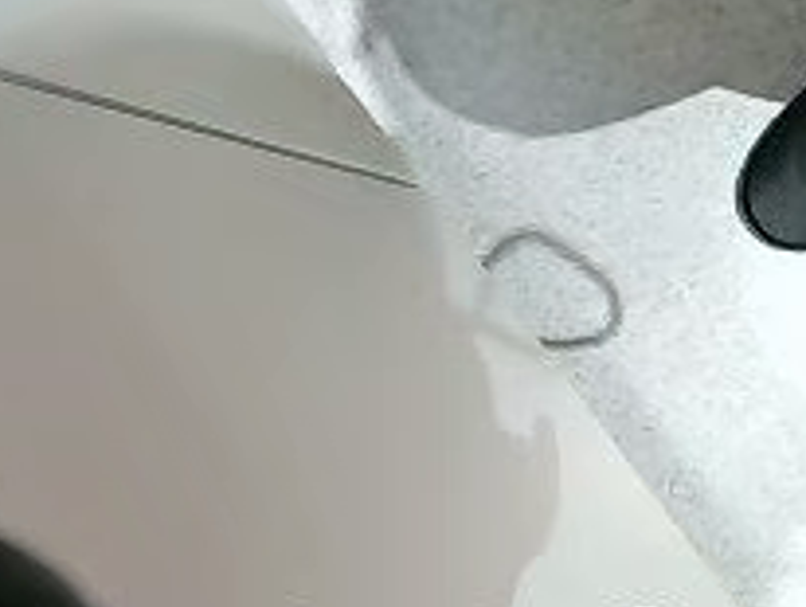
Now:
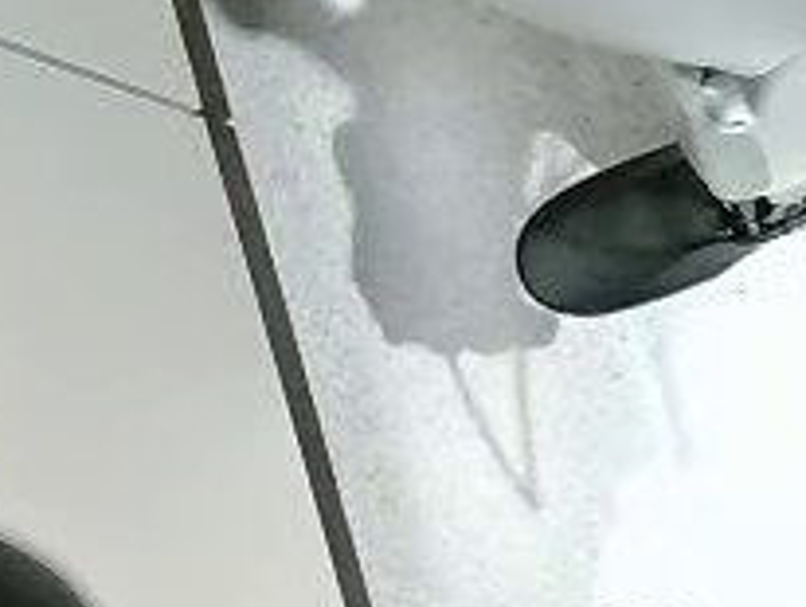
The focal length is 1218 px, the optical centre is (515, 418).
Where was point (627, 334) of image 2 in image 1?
out of view
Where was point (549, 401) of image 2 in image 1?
out of view
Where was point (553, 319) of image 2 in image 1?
[796, 256]
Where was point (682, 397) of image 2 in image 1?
out of view
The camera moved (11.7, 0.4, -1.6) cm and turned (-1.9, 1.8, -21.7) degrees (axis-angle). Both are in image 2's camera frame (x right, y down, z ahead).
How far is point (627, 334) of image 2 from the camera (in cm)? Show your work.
Match in image 1: out of view, so can't triangulate
Depth by eye ~ 59.0 cm
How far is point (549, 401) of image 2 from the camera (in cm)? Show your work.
Match in image 1: out of view, so can't triangulate
Depth by eye ~ 59.8 cm
